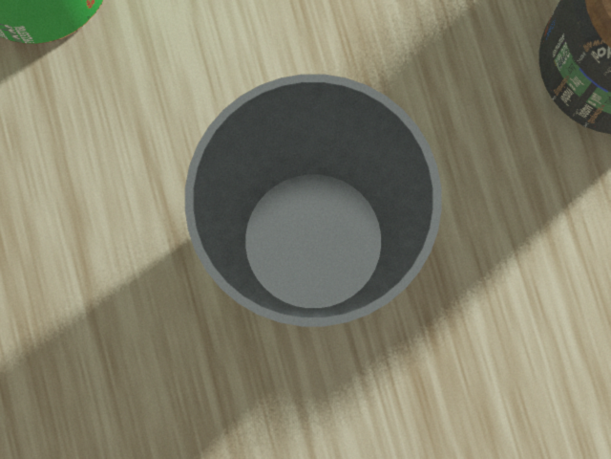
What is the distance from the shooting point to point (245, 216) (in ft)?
1.723

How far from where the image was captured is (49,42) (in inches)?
21.67

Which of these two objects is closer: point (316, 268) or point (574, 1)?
point (574, 1)

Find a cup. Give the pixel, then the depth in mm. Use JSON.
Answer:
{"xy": [312, 200], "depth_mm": 533}

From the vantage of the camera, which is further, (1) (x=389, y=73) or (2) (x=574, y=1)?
(1) (x=389, y=73)

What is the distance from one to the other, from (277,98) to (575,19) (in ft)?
0.379

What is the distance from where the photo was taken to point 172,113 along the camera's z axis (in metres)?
0.545

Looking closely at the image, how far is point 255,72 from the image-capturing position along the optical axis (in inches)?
21.55

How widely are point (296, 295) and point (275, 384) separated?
38 millimetres

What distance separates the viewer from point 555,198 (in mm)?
537

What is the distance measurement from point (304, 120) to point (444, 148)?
0.282ft

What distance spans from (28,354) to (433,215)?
0.192 meters

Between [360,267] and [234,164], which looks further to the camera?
[360,267]

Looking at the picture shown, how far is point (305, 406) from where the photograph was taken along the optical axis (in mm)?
522

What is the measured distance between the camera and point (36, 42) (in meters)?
0.544

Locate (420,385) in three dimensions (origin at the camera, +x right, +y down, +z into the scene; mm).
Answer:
(48, 65, 524)

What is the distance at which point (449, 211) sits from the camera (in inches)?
21.11

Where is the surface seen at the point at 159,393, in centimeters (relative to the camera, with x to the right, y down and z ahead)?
(-6.0, 6.8, 52.4)
